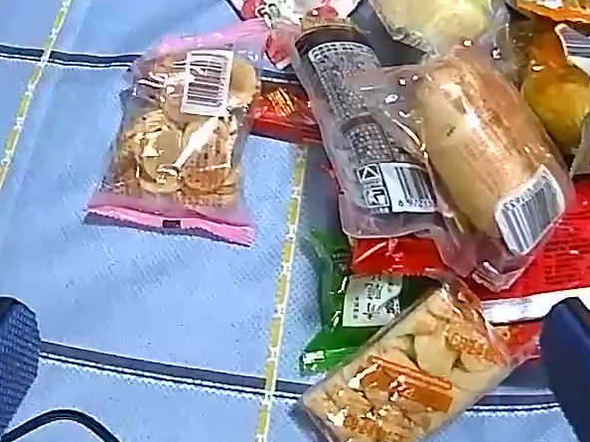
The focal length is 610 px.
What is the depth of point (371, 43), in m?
0.312
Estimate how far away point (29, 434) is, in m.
0.240
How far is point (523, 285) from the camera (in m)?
0.240
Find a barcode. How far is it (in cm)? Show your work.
Location: (204, 65)
Endpoints: (204, 115), (209, 49)
Apparent span = √((209 - 204)² + (115 - 49)²) = 66 px
Real span ≈ 3.2 cm
Depth = focal length · real span / apparent span = 610 · 3.2 / 66 = 29.6 cm
